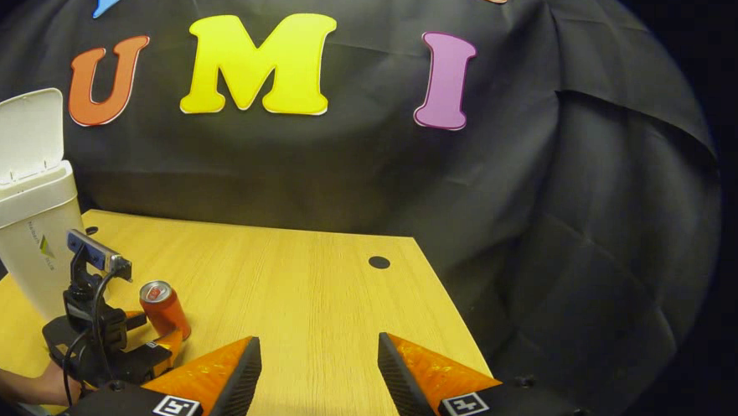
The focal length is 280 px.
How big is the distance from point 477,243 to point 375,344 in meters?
0.577

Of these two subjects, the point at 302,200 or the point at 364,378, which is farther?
the point at 302,200

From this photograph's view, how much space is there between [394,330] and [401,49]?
27.43 inches

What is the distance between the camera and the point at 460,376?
0.308 ft

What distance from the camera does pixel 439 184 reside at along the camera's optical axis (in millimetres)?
726

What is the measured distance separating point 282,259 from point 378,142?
39.7cm

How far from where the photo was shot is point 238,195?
2.100 ft

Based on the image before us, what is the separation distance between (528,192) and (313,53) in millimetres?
769

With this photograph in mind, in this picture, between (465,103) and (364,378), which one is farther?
(465,103)

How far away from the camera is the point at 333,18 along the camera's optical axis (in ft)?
1.595

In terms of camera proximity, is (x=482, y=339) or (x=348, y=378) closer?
(x=348, y=378)

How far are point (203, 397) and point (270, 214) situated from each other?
65.9 centimetres

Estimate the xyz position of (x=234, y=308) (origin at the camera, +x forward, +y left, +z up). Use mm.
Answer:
(417, 241, -211)

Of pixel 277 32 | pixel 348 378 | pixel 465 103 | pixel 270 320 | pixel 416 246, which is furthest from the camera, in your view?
pixel 416 246

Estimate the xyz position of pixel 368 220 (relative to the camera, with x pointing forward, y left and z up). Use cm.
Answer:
(74.7, 0.2, -3.8)

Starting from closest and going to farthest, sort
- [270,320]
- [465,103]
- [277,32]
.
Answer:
[270,320], [277,32], [465,103]

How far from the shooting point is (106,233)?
0.489m

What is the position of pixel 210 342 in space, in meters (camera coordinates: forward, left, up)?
(0.326, 0.247, -0.249)

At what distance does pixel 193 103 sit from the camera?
49.9cm

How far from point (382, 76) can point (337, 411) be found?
73.6 centimetres

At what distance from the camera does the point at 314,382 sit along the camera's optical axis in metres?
0.309

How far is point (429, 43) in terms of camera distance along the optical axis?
1.784 ft

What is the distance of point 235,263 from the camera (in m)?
0.544
